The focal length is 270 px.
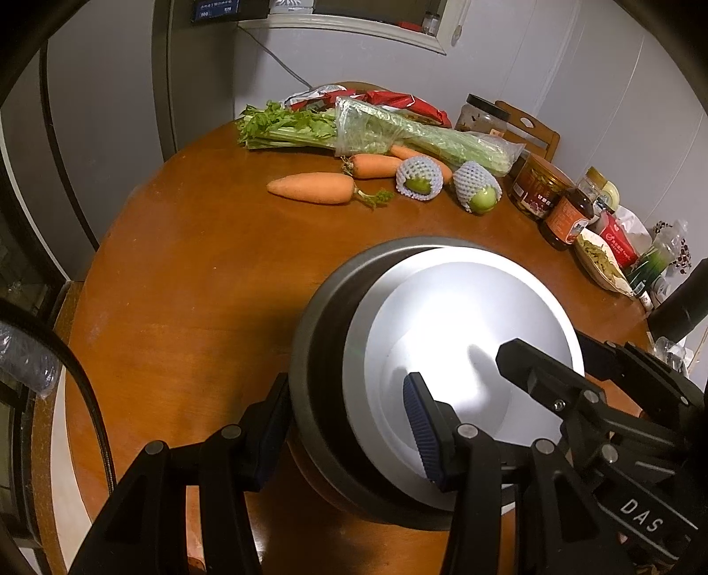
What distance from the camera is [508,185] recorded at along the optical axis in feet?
1.385

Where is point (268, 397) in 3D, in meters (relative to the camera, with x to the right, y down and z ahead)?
(-0.032, 0.034, 0.097)

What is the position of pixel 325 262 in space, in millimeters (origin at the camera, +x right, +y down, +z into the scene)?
(-22, -38, 222)

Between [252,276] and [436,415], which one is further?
[252,276]

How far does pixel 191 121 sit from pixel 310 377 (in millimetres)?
960

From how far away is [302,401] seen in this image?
0.320ft

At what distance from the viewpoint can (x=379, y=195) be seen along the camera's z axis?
26.3 centimetres

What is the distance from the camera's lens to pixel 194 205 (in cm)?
23.7

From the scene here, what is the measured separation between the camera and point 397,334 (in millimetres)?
126

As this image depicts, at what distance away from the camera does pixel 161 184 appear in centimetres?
25.1

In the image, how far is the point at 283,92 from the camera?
0.910 m

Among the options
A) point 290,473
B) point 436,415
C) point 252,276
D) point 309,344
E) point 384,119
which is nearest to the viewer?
point 436,415

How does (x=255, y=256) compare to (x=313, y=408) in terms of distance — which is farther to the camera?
(x=255, y=256)

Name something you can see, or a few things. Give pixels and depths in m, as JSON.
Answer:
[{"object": "dark bowl", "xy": [319, 354], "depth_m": 0.109}, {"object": "white plate", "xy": [465, 336], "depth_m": 0.137}, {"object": "carrots", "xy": [312, 188], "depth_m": 0.246}, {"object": "table", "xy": [186, 274], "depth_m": 0.190}]

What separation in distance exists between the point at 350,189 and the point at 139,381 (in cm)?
24.7

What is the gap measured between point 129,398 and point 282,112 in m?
0.347

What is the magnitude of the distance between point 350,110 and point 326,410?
0.330m

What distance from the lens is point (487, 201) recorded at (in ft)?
0.946
